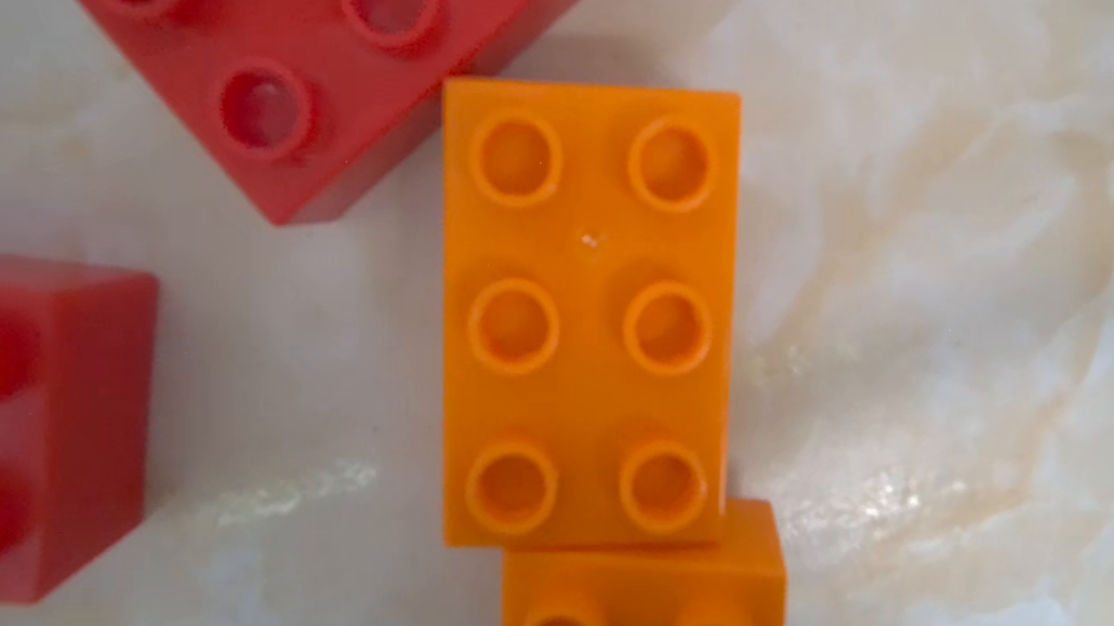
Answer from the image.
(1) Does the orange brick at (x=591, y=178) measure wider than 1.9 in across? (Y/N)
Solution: N
